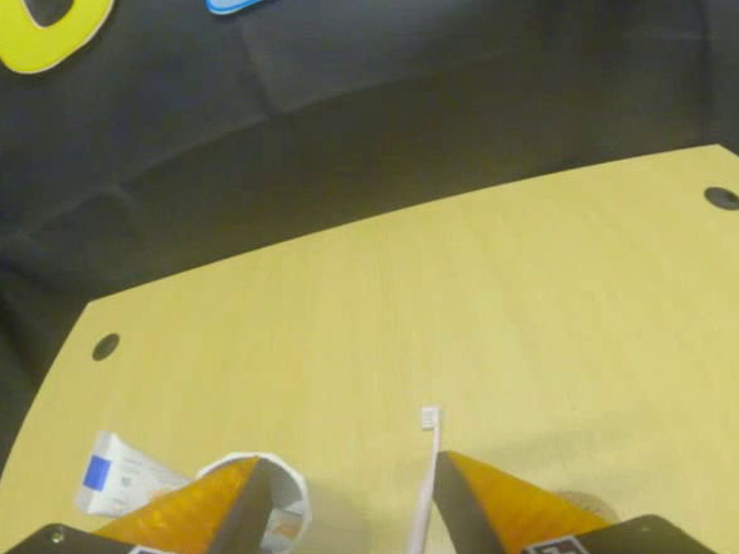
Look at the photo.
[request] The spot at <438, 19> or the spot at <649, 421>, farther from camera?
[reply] My answer is the spot at <438, 19>.
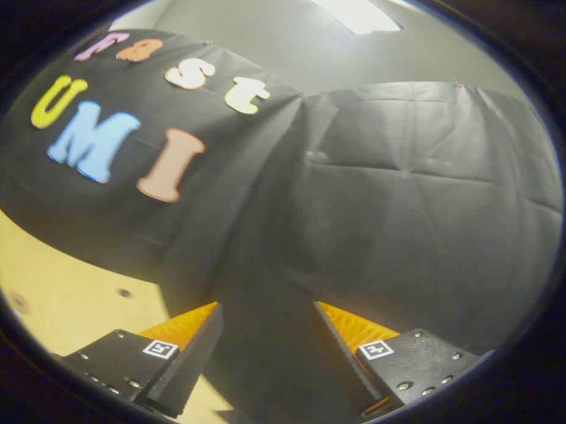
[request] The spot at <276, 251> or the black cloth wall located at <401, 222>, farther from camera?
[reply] My answer is the spot at <276, 251>.
